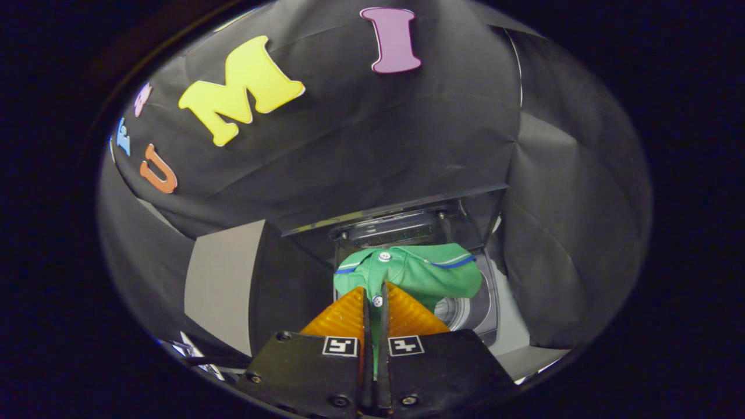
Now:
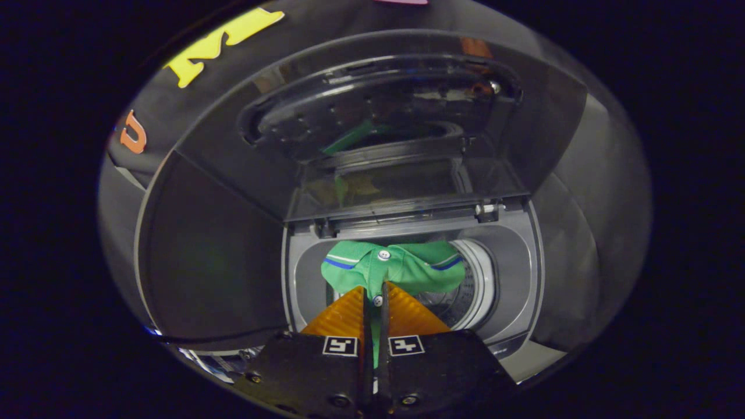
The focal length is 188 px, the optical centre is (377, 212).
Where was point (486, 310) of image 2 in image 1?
[467, 319]
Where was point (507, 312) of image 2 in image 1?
[479, 319]
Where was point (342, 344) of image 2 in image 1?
on the gripper
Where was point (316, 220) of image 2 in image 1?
hidden
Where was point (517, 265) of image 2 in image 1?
[482, 290]
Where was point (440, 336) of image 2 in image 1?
on the gripper
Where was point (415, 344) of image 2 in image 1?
on the gripper
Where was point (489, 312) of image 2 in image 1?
[469, 320]
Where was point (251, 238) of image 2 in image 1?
[311, 282]
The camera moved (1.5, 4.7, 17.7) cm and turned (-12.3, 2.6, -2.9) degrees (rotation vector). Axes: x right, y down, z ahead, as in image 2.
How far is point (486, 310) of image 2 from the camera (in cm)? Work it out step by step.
Match in image 1: (467, 319)
Lens distortion: too large to triangulate
Depth by eye ≈ 20.1 cm
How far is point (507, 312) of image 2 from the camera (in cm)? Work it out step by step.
Match in image 1: (479, 319)
Lens distortion: too large to triangulate
Depth by eye ≈ 16.6 cm
